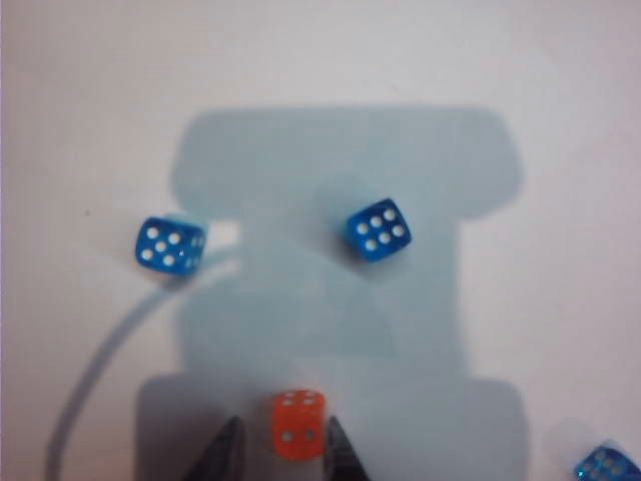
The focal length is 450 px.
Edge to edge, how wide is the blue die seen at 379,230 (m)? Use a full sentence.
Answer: Edge to edge, the blue die seen at 379,230 spans 0.012 metres.
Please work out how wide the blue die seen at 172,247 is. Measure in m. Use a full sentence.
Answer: The real-world width of the blue die seen at 172,247 is close to 0.015 metres.
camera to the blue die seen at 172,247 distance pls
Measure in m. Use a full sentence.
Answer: From the viewpoint of this photo, the blue die seen at 172,247 is 0.101 metres away.
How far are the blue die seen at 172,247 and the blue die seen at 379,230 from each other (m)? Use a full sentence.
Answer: The straight-line distance between the blue die seen at 172,247 and the blue die seen at 379,230 is 0.046 metres.
